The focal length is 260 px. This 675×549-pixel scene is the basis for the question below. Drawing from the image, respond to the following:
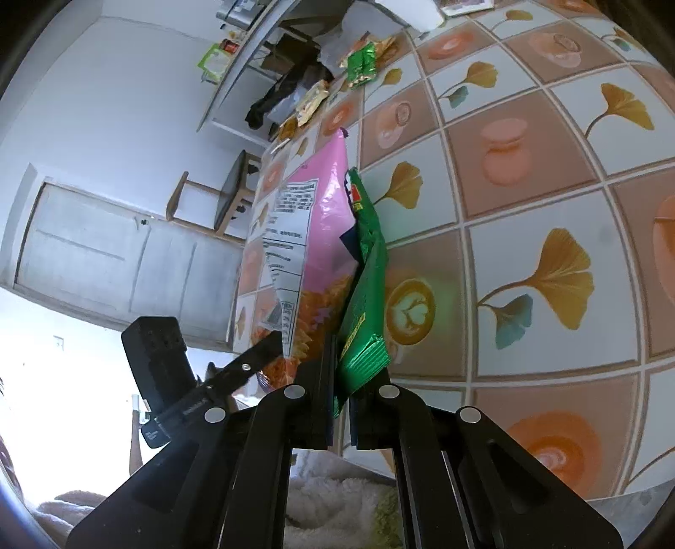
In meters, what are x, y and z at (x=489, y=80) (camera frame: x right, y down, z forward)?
(0.134, -0.186, 0.160)

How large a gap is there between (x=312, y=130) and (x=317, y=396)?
45.5 cm

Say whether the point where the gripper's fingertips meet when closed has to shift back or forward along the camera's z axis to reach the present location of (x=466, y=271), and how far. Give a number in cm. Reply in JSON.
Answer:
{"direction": "forward", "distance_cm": 2.6}

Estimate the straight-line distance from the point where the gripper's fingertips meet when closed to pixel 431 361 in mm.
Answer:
65

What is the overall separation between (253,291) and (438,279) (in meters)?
0.323

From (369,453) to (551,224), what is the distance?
0.203 m

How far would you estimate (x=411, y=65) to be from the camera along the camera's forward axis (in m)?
0.249

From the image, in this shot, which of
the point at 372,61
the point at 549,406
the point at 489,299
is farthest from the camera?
the point at 372,61

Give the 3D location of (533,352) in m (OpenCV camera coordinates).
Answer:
(0.102, 0.040, 0.110)

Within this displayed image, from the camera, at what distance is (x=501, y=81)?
5.91 inches

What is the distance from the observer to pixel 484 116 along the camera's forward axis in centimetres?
16.2

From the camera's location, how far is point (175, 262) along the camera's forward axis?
5.388ft

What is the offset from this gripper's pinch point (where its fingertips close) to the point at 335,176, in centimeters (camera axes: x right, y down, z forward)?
(-0.7, -9.5, 1.1)

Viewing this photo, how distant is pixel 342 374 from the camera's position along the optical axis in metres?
0.093

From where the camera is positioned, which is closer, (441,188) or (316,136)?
(441,188)

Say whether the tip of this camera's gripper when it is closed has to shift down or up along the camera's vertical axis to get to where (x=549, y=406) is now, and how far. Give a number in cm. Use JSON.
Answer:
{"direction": "down", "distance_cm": 3.1}

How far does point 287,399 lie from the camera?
2.93 inches

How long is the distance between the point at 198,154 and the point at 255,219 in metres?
1.503

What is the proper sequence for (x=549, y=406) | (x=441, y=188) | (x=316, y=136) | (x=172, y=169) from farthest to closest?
1. (x=172, y=169)
2. (x=316, y=136)
3. (x=441, y=188)
4. (x=549, y=406)

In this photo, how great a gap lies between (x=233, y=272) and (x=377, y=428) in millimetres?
2106

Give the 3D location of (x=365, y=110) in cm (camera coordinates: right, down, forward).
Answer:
(2.7, -23.0, 29.9)

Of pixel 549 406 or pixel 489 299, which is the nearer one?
pixel 549 406

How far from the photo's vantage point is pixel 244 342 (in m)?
0.391

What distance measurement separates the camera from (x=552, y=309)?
107mm

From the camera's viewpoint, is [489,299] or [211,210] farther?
[211,210]

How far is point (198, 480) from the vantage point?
3.9cm

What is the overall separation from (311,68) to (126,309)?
1.923 m
